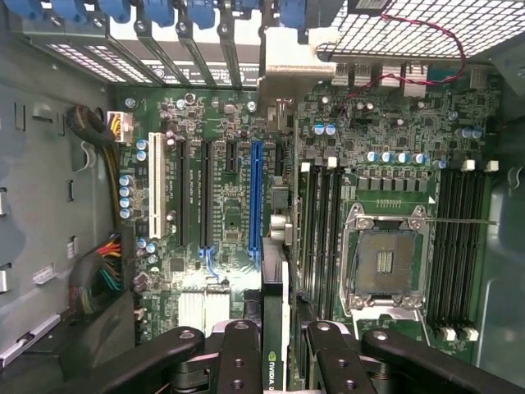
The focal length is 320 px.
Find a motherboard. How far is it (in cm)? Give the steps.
Location: (385, 163)
Edge pixels: (121, 203), (485, 219)
Apparent size = √((485 - 121)² + (219 - 203)²) = 364 px
True size ≈ 31.3 cm
Distance from the camera = focal length · true size / apparent size = 320 · 31.3 / 364 = 27.5 cm
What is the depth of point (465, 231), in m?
0.282
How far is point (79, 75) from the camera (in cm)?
21.8
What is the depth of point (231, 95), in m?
0.267
